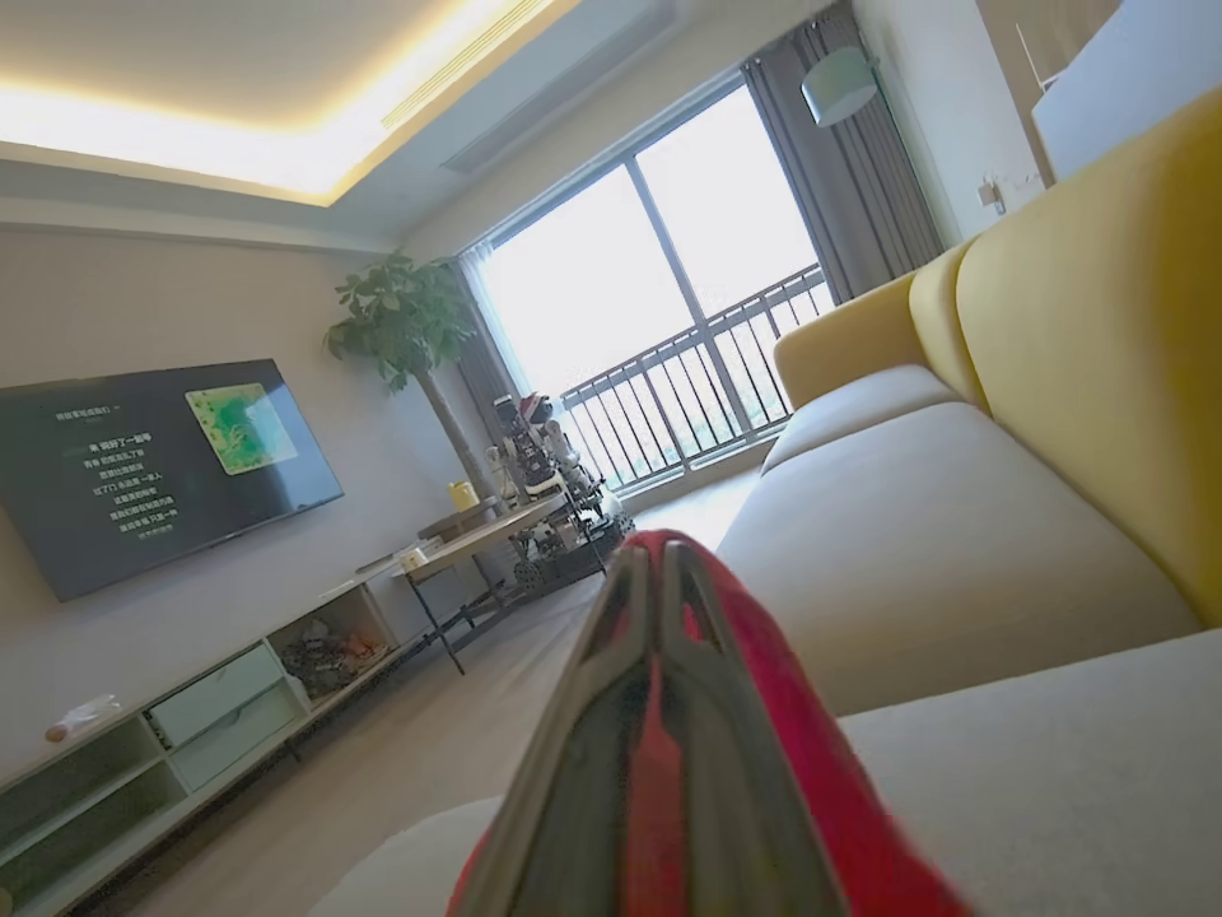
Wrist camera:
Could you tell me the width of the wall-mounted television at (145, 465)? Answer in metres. I'd estimate 0.745 metres.
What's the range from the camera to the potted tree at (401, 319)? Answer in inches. Maybe 139.3 inches.
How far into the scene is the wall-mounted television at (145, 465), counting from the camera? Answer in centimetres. I'd say 232.6 centimetres.
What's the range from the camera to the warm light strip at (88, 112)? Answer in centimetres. Around 231.3 centimetres.
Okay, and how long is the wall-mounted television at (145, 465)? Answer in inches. Looks like 48.3 inches.
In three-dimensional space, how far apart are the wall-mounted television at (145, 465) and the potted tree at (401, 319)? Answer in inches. Roughly 62.8 inches in a straight line.
